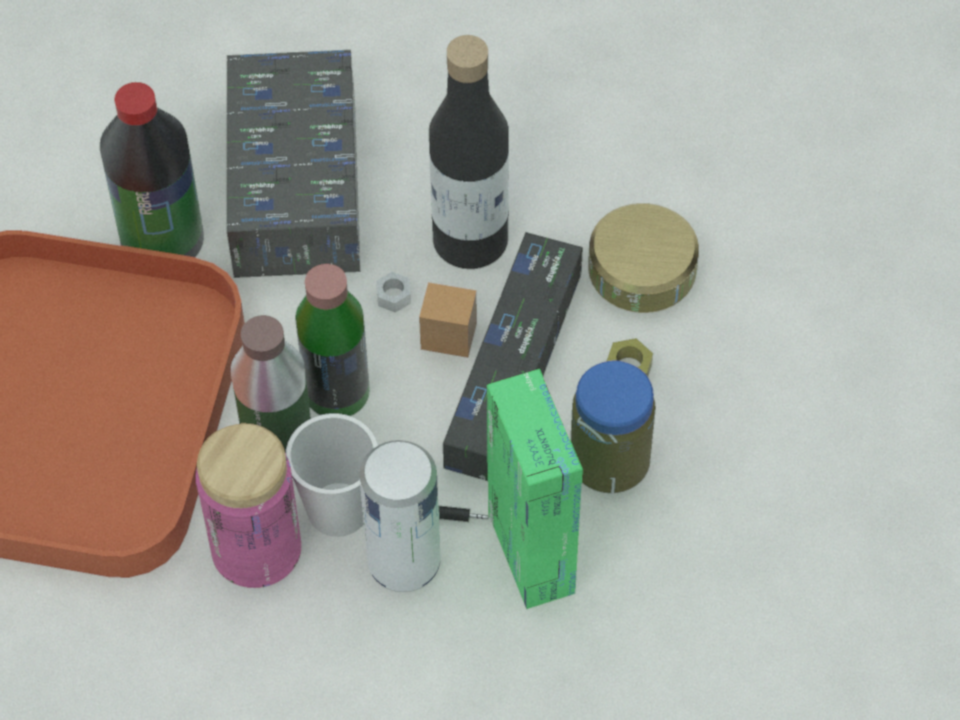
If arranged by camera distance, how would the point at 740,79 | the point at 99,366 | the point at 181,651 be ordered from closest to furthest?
the point at 181,651 → the point at 99,366 → the point at 740,79

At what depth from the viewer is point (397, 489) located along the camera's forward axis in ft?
5.597

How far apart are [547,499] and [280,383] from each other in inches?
8.68

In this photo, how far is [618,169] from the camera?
2.015 m

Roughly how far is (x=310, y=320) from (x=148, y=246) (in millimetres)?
200

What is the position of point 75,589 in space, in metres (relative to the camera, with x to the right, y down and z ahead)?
(-0.292, 0.166, 1.817)

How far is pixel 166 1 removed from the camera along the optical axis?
6.925 ft

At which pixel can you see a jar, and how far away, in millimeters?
[248,505], 1712 millimeters

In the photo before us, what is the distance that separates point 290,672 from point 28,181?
48.7 centimetres

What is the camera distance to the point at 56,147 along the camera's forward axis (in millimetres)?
2030

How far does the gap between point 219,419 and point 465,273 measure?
22.8cm

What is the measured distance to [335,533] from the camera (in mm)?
1833

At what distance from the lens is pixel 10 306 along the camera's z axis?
1.945 meters

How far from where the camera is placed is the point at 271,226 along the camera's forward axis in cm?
190.9

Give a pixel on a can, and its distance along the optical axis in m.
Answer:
(401,515), 1.713 m

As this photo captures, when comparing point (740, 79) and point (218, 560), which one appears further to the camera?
point (740, 79)

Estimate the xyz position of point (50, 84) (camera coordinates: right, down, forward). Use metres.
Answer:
(-0.352, -0.226, 2.064)

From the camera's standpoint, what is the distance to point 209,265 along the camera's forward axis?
1927 millimetres

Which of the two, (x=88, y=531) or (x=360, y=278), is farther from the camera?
(x=360, y=278)
